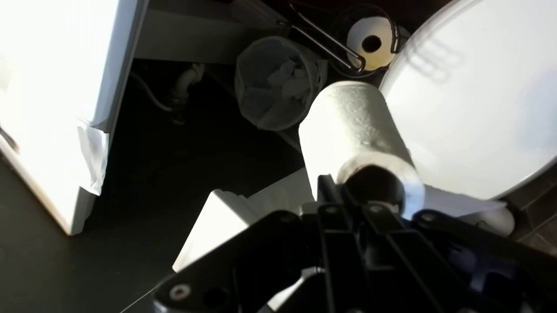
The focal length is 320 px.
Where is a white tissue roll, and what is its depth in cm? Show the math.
Pixel: (372, 26)
Opposite edges: (365, 18), (374, 69)
Apparent span = √((374 − 365)² + (69 − 18)²) = 52 px
True span ≈ 12.8 cm
Depth = focal length × true span ÷ apparent span = 320 × 12.8 ÷ 52 = 78.8 cm
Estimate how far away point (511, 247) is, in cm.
10.4
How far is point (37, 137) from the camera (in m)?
0.52
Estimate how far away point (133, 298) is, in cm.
53.1
